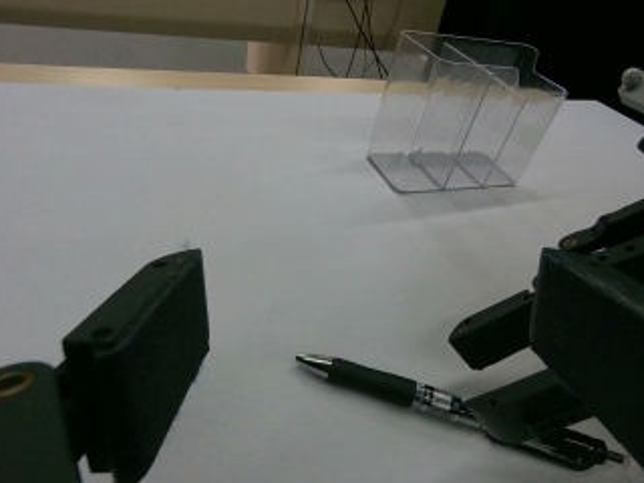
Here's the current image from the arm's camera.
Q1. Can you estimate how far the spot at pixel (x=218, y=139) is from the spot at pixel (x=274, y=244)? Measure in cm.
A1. My estimate is 12.7 cm.

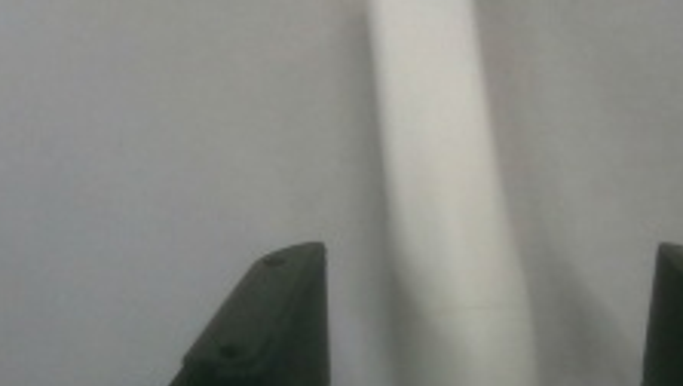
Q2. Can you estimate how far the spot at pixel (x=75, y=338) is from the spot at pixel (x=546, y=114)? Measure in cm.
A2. My estimate is 10.4 cm.

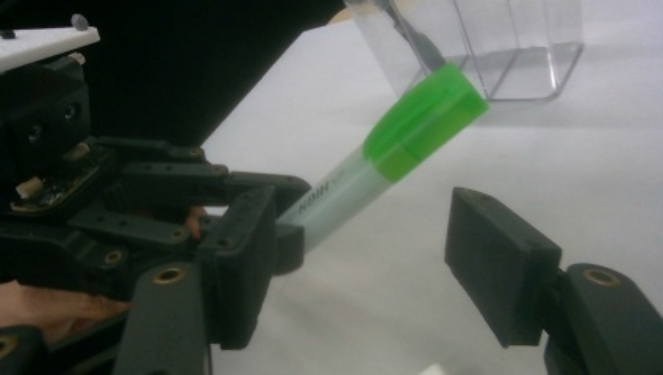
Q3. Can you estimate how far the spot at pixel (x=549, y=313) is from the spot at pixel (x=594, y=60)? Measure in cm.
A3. My estimate is 22.3 cm.

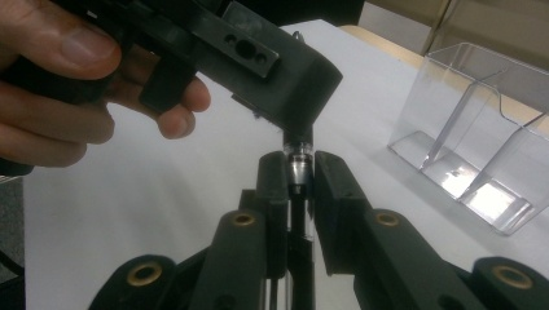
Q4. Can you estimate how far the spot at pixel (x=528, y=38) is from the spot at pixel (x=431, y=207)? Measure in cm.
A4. My estimate is 141.9 cm.

